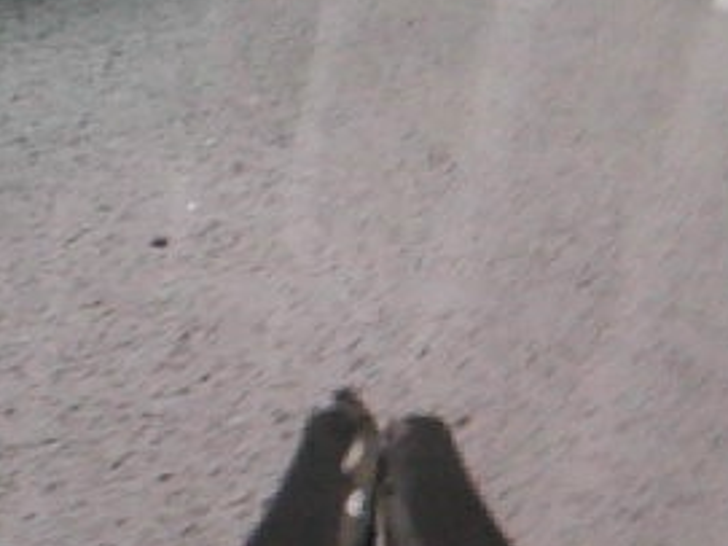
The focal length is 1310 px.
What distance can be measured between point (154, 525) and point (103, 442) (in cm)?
2.6

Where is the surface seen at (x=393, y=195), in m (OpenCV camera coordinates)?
(0.009, -0.024, 0.404)

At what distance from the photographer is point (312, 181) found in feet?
1.31

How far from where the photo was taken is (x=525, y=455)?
0.30 m

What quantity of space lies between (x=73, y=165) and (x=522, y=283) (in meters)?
0.13

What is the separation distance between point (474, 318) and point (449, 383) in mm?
32

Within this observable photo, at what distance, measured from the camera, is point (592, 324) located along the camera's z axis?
36.1 cm

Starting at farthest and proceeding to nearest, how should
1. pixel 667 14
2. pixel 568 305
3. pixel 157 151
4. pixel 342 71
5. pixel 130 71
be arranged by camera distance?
pixel 667 14 > pixel 342 71 > pixel 130 71 > pixel 157 151 > pixel 568 305

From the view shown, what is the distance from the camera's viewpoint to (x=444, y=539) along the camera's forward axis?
0.09 metres

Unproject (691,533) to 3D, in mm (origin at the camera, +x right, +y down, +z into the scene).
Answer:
(71, 56, 293)

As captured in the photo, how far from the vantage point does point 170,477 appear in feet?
0.90

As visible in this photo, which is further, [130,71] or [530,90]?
[530,90]

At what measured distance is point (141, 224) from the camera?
0.36 meters

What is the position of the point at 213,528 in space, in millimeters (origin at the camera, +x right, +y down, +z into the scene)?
(-30, 50, 266)

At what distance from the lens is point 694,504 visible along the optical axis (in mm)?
302

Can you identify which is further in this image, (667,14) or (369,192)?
(667,14)

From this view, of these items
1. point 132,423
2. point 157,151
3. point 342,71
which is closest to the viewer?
point 132,423

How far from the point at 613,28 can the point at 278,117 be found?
0.718 ft

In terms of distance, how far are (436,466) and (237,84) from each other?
0.36 meters

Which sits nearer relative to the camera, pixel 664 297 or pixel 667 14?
pixel 664 297

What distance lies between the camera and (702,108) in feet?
1.71

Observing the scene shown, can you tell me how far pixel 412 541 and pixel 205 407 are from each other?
211mm

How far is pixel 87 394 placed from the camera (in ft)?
0.96
